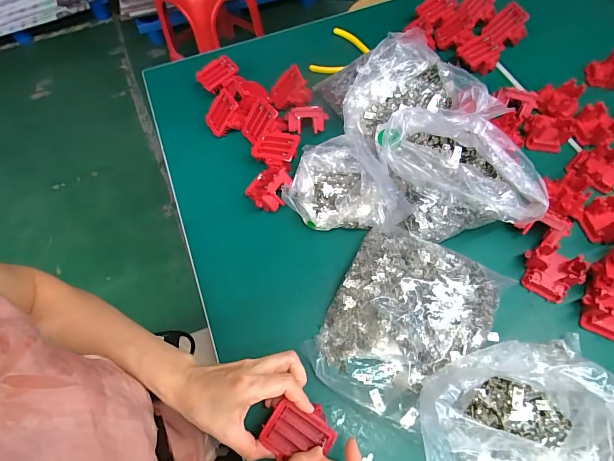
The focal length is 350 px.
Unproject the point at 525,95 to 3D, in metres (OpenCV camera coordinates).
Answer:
(0.333, -0.206, 0.533)

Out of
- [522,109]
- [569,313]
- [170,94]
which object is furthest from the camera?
[170,94]

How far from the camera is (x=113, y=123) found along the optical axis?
163.0 cm

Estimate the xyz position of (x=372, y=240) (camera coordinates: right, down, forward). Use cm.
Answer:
(8.5, 1.3, 45.4)

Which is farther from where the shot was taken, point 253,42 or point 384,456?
point 253,42

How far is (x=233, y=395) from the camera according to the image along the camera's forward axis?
0.330 metres

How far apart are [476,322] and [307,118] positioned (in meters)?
0.388

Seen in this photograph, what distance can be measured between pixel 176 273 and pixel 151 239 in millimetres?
178

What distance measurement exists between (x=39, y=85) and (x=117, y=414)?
2.121 meters

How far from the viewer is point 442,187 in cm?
42.4

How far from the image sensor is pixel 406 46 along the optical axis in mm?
515

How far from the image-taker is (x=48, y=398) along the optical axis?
8.84 inches

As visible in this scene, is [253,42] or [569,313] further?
[253,42]

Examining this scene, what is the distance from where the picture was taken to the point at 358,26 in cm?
71.5

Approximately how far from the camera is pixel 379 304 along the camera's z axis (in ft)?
1.367

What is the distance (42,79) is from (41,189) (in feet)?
2.376

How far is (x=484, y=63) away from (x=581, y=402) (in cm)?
52.1

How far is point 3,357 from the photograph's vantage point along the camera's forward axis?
0.223 meters

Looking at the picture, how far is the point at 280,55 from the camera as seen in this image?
2.319ft

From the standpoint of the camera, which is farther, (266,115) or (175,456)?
(266,115)

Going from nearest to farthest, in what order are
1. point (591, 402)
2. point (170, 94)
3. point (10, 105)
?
point (591, 402) < point (170, 94) < point (10, 105)

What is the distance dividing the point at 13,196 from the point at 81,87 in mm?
635

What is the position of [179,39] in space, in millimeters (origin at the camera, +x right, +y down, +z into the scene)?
(-625, -931, 1708)
